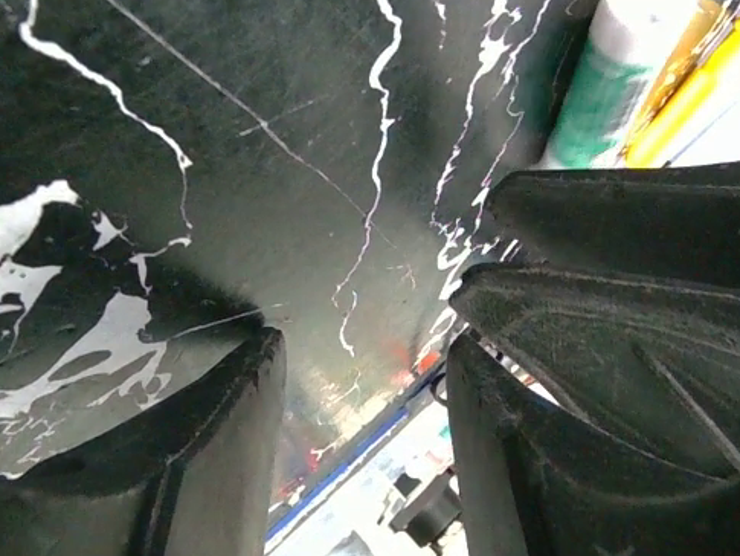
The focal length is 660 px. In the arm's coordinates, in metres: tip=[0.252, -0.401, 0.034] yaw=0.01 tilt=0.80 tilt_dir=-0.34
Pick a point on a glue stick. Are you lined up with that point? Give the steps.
Glue stick: pixel (647, 8)
Spot straight below the gripper: (317, 291)
Offset right in the image ≈ 0.090 m
Offset up in the image ≈ 0.036 m
Image right, in the arm's axes = (cos(yaw), sin(yaw)) = (cos(0.01), sin(0.01)) = (1.000, 0.010)
Image up, in the arm's axes = (-sin(yaw), cos(yaw)) = (-0.010, 1.000)
Move = offset right × image right + offset up × image up = 0.090 × (1.000, 0.010) + 0.036 × (-0.010, 1.000) = (0.090, 0.037) m
Goal = tip + move = (0.252, -0.401) + (0.090, 0.037) = (0.342, -0.364) m
Distance to move = √(0.090² + 0.037²) = 0.097 m
Lined up (within 0.02 m)? 0.097 ≥ 0.02, so no
